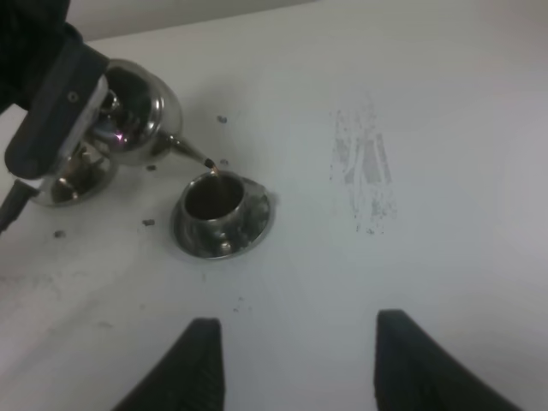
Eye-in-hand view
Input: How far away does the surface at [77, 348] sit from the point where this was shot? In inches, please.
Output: 16.3 inches
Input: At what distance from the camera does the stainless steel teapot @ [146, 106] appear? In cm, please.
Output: 36.7 centimeters
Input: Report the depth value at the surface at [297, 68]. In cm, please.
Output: 60.1 centimeters
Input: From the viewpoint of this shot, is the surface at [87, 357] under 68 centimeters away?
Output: yes
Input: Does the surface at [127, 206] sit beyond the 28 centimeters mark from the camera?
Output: yes
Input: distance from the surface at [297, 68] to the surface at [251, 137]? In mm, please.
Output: 119 millimeters
